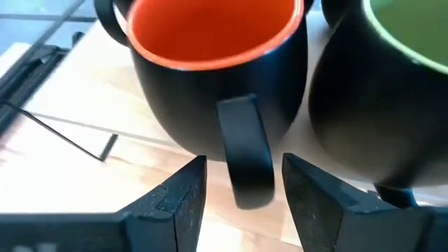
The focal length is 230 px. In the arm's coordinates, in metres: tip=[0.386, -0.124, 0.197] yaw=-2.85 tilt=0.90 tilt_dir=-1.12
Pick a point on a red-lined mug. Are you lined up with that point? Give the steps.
Red-lined mug: at (209, 63)
Spot straight below the gripper: (246, 165)
Gap right in the picture ≈ -0.009 m
Gap up in the picture ≈ 0.031 m
Picture right, in the arm's axes = (cos(yaw), sin(yaw)) = (cos(-2.85), sin(-2.85)) = (-0.958, -0.287)
Picture up, in the arm's axes = (-sin(yaw), cos(yaw)) = (0.287, -0.958)
Move = gap right * picture right + gap up * picture up = -0.009 * (-0.958, -0.287) + 0.031 * (0.287, -0.958) = (0.018, -0.027) m
Goal = tip + move = (0.386, -0.124) + (0.018, -0.027) = (0.404, -0.151) m
Length of the move = sqrt(0.018^2 + (-0.027)^2) = 0.032 m
Lined up (within 0.02 m)? 0.032 >= 0.02, so no
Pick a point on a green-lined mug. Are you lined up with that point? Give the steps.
Green-lined mug: at (392, 91)
Spot straight below the gripper: (246, 165)
Gap right in the picture ≈ 0.063 m
Gap up in the picture ≈ 0.019 m
Picture right, in the arm's axes = (cos(yaw), sin(yaw)) = (cos(-2.85), sin(-2.85)) = (-0.958, -0.287)
Picture up, in the arm's axes = (-sin(yaw), cos(yaw)) = (0.287, -0.958)
Move = gap right * picture right + gap up * picture up = 0.063 * (-0.958, -0.287) + 0.019 * (0.287, -0.958) = (-0.055, -0.036) m
Goal = tip + move = (0.386, -0.124) + (-0.055, -0.036) = (0.331, -0.160) m
Length of the move = sqrt((-0.055)^2 + (-0.036)^2) = 0.066 m
Lined up (within 0.02 m)? 0.066 >= 0.02, so no
